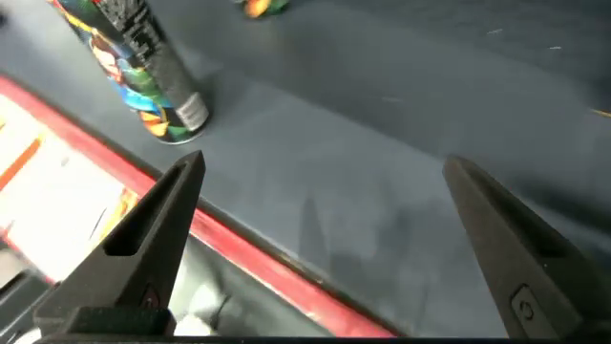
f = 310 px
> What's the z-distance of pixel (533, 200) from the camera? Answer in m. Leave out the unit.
0.269
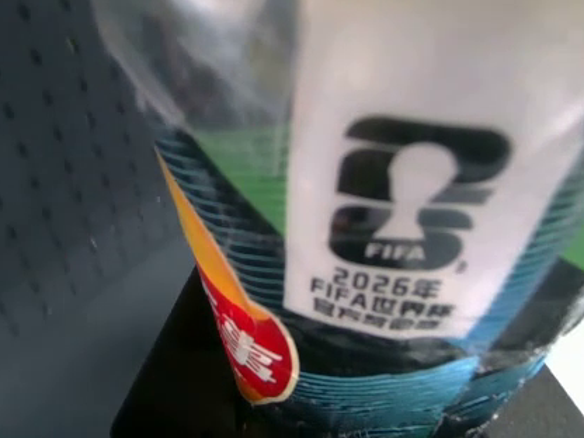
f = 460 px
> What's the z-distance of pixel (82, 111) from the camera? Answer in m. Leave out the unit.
0.300
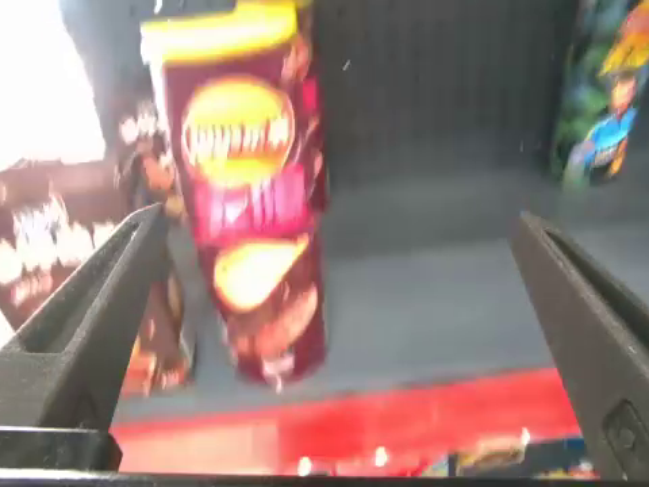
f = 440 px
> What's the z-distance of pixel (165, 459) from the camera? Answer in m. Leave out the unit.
0.253
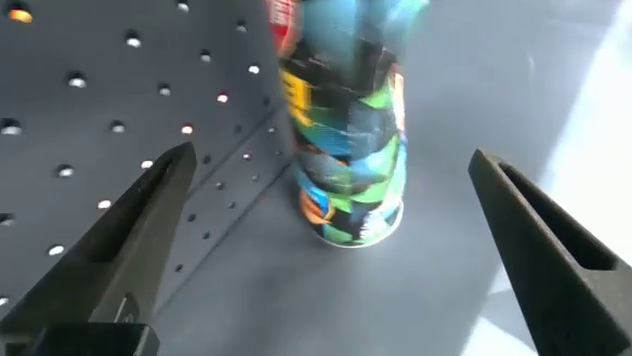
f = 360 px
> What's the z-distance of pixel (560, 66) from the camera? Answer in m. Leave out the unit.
0.321
